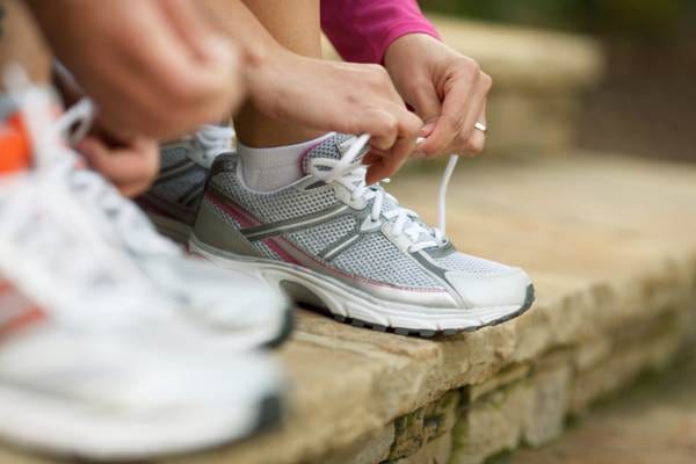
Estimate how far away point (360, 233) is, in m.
1.82
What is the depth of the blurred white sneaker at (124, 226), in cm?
159.7
